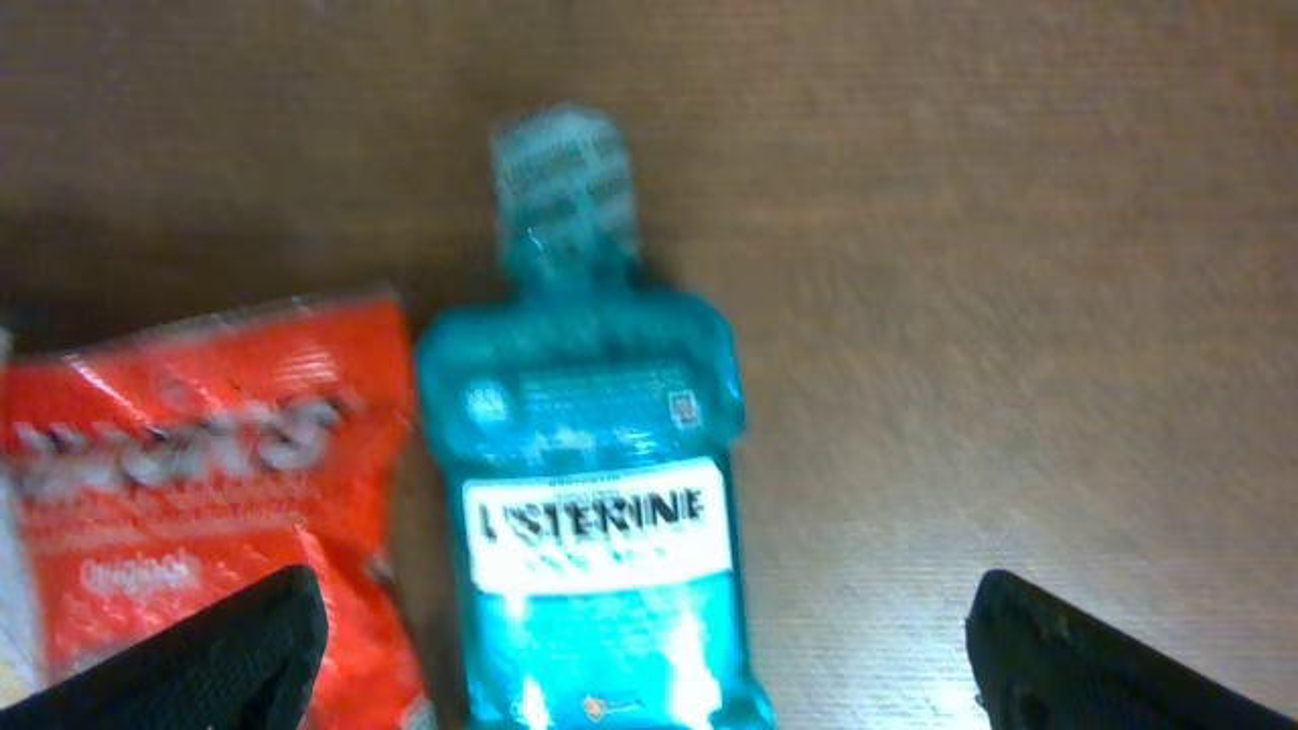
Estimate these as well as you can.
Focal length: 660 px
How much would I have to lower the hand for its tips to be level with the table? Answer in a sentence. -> The drop is 8.6 cm.
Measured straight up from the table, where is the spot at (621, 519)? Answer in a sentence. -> Its height is 3.8 cm.
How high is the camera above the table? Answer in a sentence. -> The camera is at 18.0 cm.
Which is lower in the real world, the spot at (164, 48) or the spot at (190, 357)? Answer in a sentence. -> The spot at (164, 48) is lower.
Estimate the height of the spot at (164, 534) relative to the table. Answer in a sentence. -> It's 3.5 cm up.
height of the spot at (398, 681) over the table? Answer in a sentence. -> Its height is 3.0 cm.
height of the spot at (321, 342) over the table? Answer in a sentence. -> It's 2.5 cm up.
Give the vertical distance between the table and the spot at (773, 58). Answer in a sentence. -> It's 0.0 cm up.
